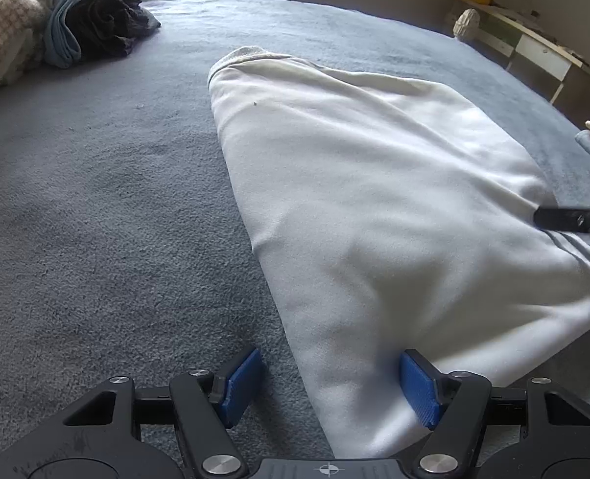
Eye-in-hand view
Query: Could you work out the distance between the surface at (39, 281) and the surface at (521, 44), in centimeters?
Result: 178.6 cm
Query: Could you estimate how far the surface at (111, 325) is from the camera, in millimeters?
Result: 145 mm
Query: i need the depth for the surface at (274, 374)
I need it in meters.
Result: 0.145 m
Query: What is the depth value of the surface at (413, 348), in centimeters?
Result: 14.4 cm
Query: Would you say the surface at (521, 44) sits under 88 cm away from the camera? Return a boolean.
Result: False
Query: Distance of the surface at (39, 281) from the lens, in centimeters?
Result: 15.0 cm
